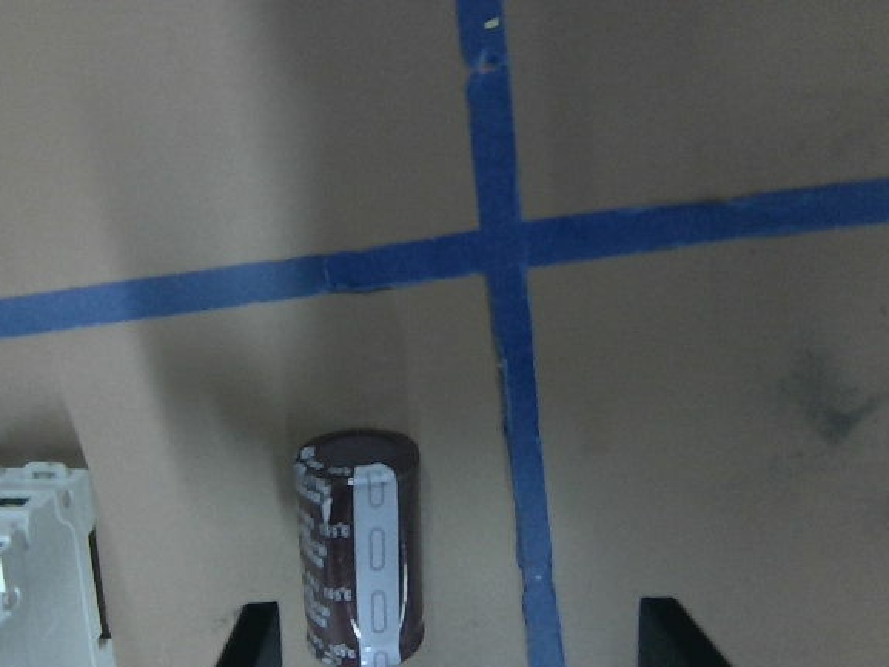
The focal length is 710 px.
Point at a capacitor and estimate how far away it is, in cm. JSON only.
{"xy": [356, 476], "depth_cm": 15.8}
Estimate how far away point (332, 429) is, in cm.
18.5
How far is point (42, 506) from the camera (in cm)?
16.6
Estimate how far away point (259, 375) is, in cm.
18.1
